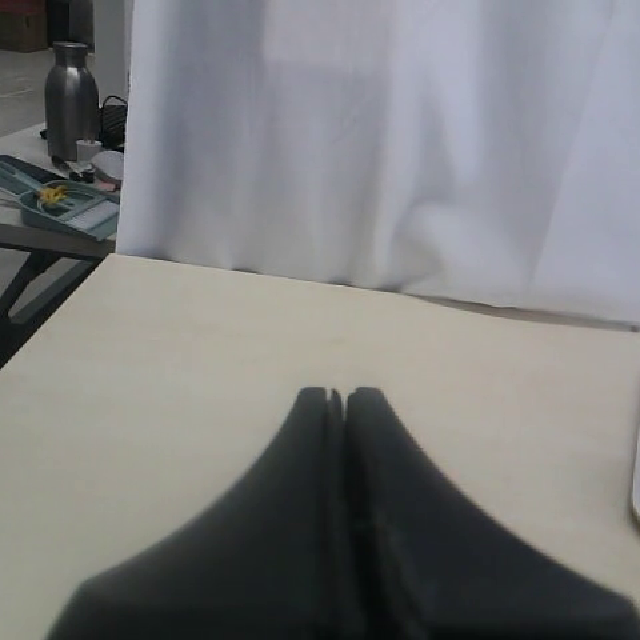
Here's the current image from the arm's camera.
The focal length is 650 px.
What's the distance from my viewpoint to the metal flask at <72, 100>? 97.7 centimeters
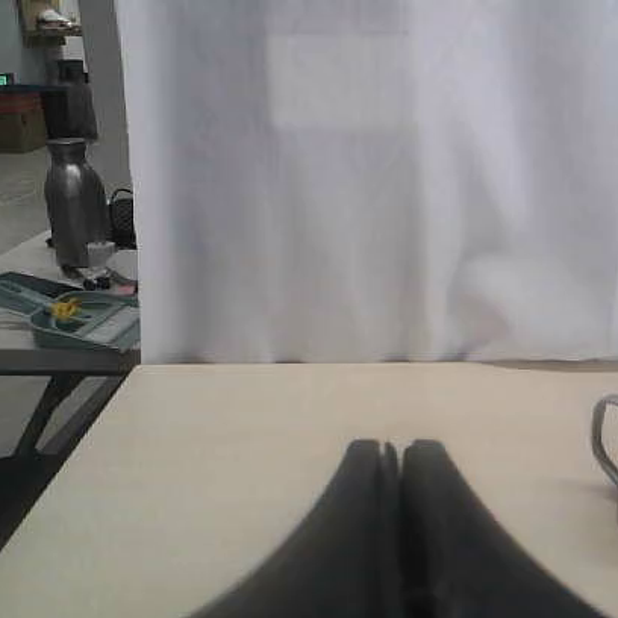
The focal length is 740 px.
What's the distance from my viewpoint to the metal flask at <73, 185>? 102.3 centimeters
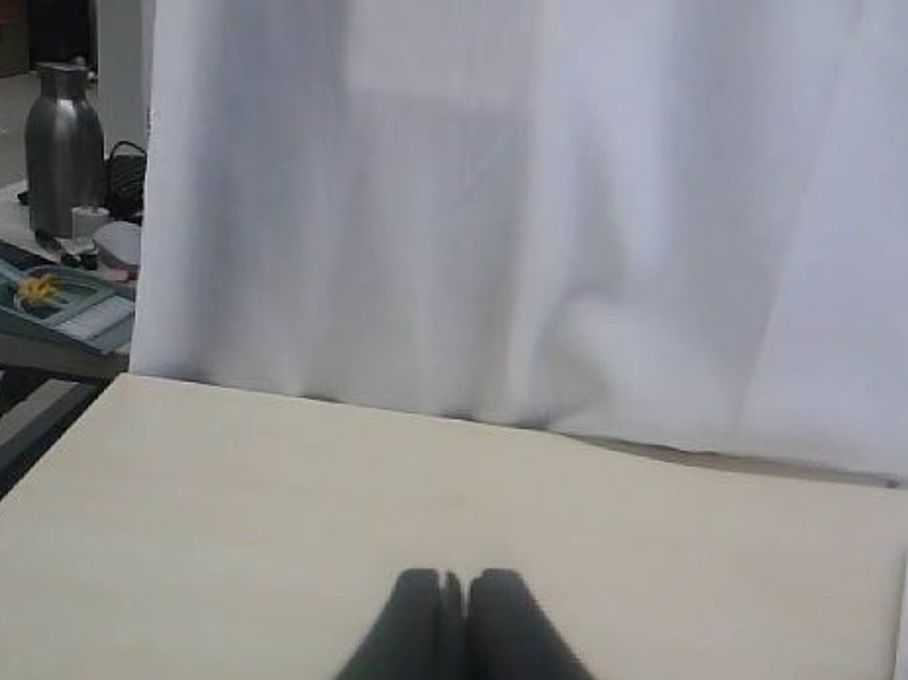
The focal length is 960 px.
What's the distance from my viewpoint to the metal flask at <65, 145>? 97.7 centimeters
